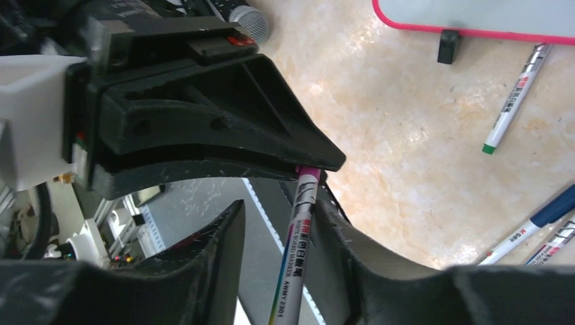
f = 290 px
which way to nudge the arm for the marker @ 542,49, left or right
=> right
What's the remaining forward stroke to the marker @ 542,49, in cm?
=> 13.4
